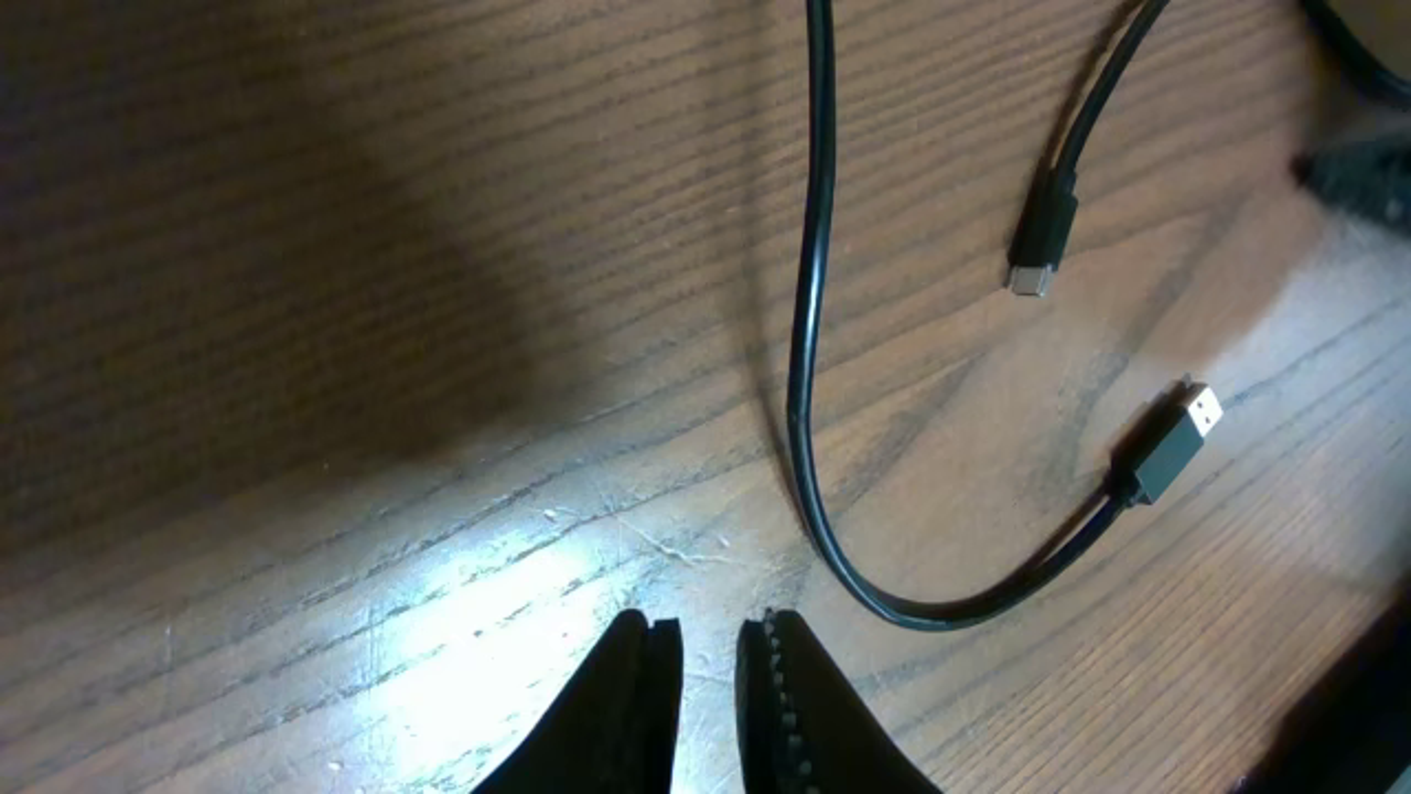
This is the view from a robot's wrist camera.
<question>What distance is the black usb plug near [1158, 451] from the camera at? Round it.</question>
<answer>Around 8 in.</answer>
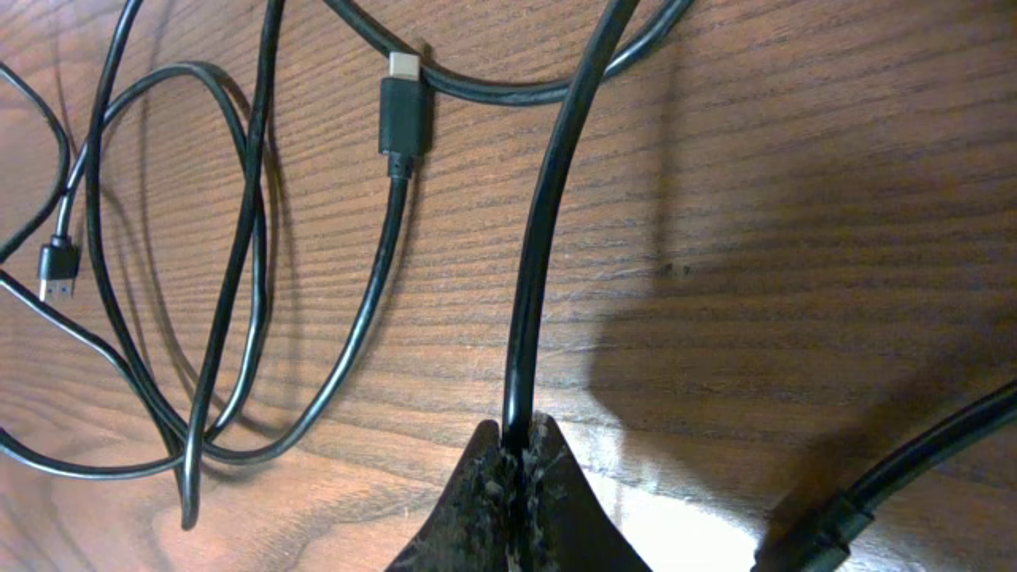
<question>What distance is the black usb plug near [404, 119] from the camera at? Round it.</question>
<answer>Around 5 in.</answer>
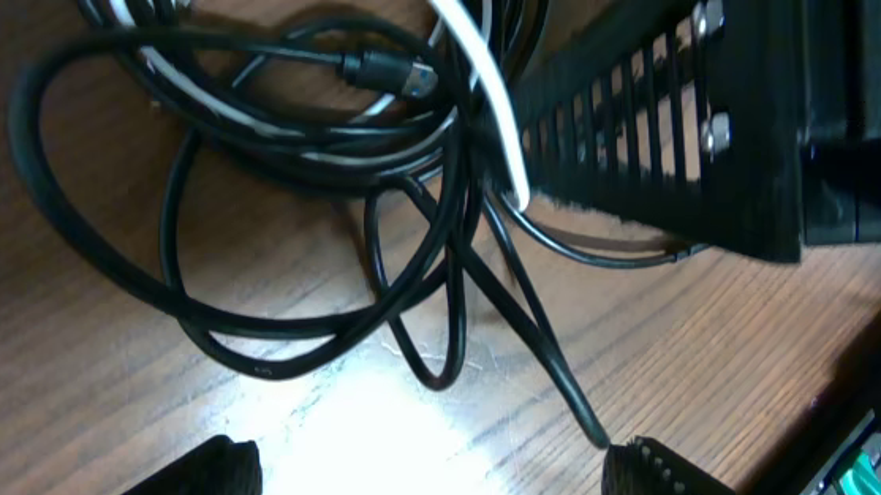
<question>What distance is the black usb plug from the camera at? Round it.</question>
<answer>Around 6 in.</answer>
